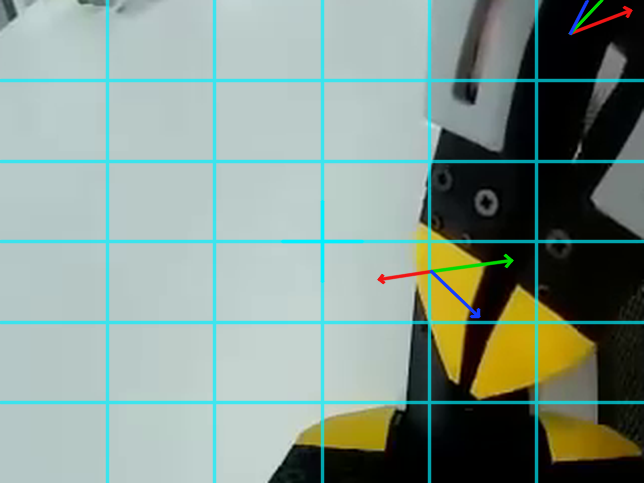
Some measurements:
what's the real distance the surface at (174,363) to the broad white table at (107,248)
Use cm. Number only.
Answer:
7.3
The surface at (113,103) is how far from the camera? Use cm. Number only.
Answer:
28.1
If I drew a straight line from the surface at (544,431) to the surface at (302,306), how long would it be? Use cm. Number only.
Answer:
9.4
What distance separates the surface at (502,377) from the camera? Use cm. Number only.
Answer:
9.9
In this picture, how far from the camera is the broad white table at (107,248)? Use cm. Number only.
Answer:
19.2
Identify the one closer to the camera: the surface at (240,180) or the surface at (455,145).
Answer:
surface at (455,145)
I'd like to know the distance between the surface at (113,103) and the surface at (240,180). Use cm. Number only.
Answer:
16.3
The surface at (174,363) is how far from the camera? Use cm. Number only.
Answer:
15.5
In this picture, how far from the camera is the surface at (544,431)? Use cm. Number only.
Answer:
8.3
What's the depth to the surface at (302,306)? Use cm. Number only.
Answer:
15.6
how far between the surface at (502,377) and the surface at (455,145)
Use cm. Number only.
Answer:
6.0
